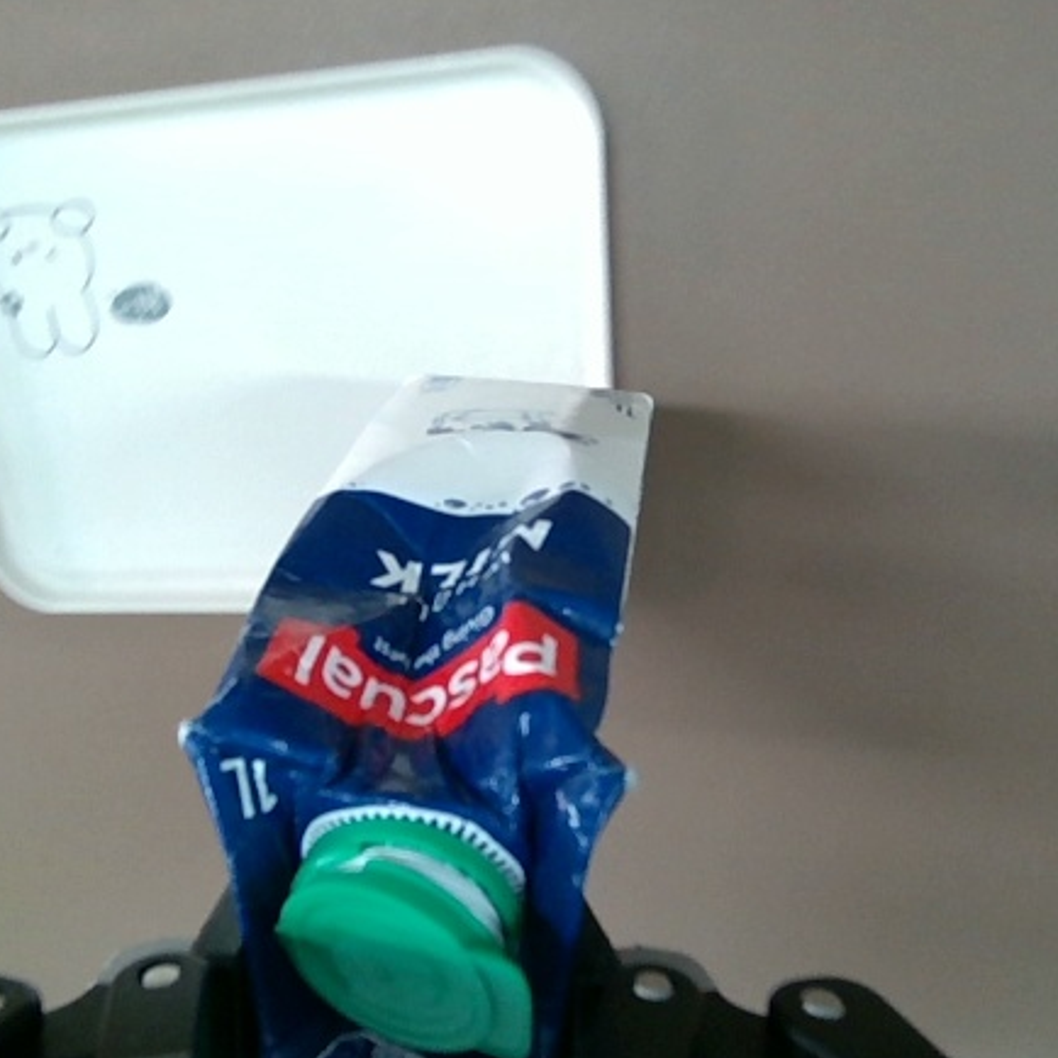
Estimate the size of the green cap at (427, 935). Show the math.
Actual span ≈ 3.2 cm
Edge pixels: (295, 877), (524, 979)
Span in the image = √((524 − 295)² + (979 − 877)²) = 251 px
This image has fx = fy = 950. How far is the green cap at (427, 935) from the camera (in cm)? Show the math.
Depth = focal length × actual span / span in the image = 950 × 3.2 / 251 = 12.1 cm
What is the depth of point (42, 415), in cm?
43.9
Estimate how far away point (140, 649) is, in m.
0.48
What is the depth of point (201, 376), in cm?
41.8
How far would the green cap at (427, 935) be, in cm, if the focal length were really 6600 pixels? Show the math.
Depth = focal length × actual span / span in the image = 6600 × 3.2 / 251 = 84.1 cm
